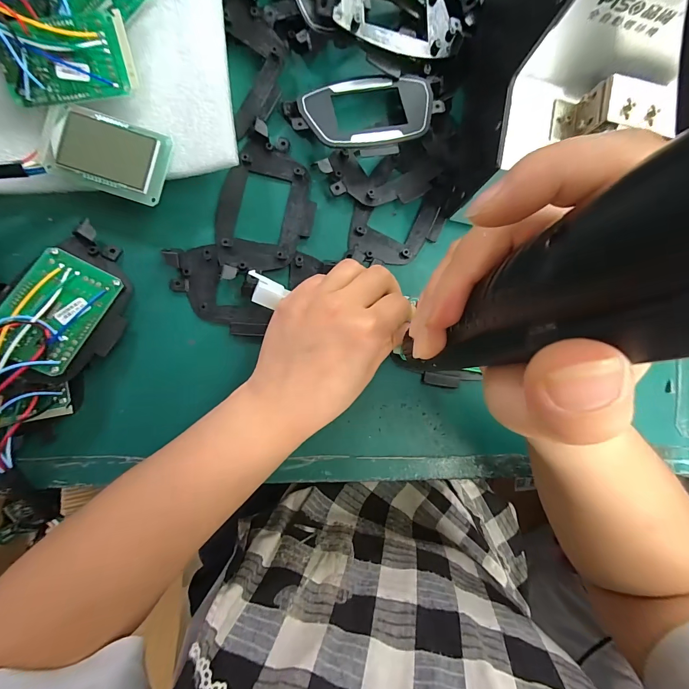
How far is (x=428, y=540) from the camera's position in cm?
32.9

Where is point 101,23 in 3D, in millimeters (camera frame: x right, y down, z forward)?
(-159, -210, 219)

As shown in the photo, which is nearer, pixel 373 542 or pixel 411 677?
pixel 411 677

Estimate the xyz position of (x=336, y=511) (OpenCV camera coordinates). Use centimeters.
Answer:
(-0.8, 16.6, 33.2)

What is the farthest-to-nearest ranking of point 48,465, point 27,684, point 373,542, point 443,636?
point 373,542 → point 48,465 → point 443,636 → point 27,684

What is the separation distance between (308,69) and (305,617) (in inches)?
15.98

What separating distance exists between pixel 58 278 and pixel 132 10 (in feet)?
0.64

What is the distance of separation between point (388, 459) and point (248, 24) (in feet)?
1.15

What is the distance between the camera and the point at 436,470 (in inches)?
10.43

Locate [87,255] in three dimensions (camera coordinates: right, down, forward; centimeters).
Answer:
(-18.1, -6.3, 23.6)

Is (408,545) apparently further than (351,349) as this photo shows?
Yes

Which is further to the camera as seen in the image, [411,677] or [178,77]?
[178,77]

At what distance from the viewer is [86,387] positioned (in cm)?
23.6

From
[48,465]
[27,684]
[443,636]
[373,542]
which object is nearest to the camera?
[27,684]

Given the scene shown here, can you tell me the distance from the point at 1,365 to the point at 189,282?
11.9cm

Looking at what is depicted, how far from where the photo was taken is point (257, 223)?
0.841 feet

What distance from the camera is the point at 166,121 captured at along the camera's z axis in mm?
232

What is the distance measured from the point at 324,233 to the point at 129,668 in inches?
11.52

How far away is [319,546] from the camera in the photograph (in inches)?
11.16

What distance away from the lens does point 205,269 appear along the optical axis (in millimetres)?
250

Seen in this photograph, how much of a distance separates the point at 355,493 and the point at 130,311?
265 millimetres

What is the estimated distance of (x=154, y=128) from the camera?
23.1cm

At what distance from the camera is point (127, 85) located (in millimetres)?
227
